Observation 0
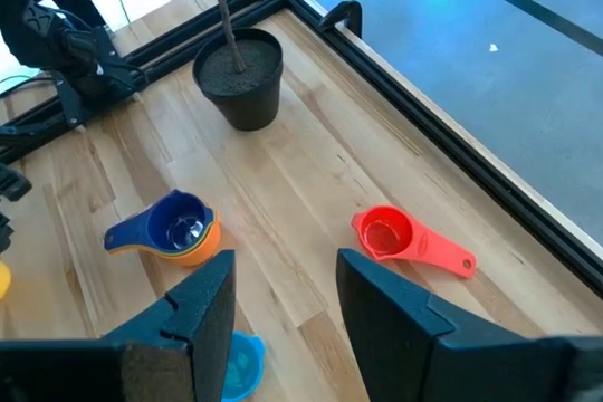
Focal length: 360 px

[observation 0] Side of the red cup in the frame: right.
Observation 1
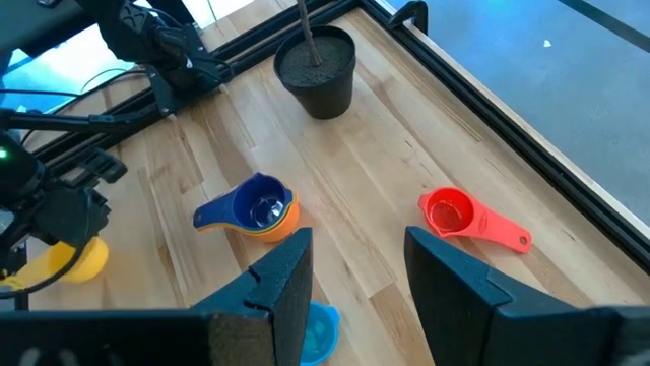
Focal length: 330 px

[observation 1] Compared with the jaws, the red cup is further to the right in the image.
